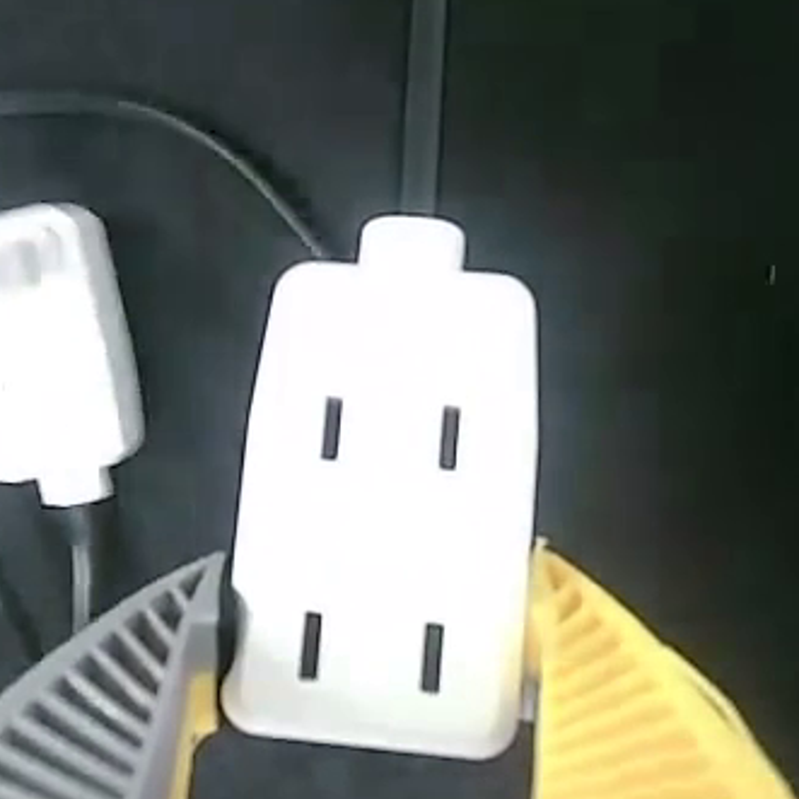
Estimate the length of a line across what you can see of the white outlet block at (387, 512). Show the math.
Actual span ≈ 6.3 cm
Endpoints: (366, 748), (414, 216)
Span in pixels = √((414 − 366)² + (748 − 216)²) = 534 px
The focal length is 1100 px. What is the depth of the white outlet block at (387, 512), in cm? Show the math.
Depth = focal length × actual span / span in pixels = 1100 × 6.3 / 534 = 13.0 cm
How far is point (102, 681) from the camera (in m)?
0.107
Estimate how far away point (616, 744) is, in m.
0.099
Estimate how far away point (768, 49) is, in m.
0.199
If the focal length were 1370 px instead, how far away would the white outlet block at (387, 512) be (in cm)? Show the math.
Depth = focal length × actual span / span in pixels = 1370 × 6.3 / 534 = 16.2 cm
